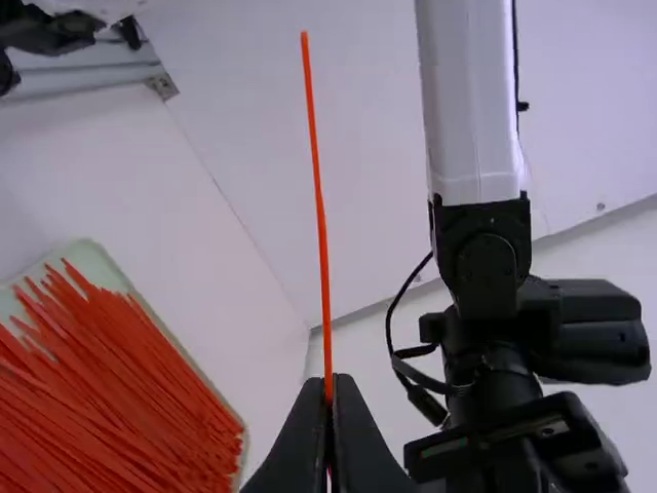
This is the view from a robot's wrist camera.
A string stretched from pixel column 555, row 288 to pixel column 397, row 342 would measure 62.4 cm.
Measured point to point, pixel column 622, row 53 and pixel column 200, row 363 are 88.8 cm apart.
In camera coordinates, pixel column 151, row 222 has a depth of 60.2 cm.
